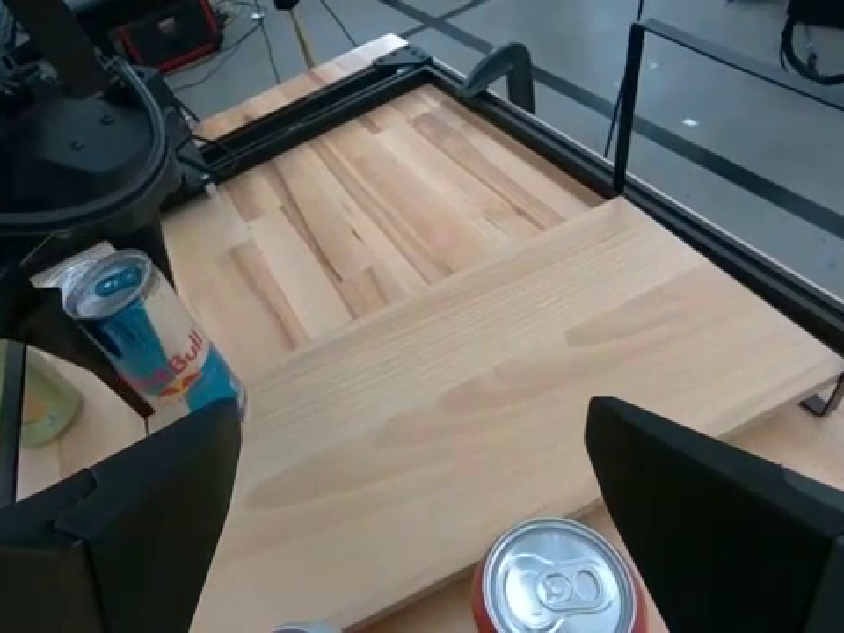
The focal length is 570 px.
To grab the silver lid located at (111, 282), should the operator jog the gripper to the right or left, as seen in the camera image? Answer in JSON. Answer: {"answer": "left"}
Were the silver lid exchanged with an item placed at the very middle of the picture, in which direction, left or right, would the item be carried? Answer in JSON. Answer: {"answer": "left"}
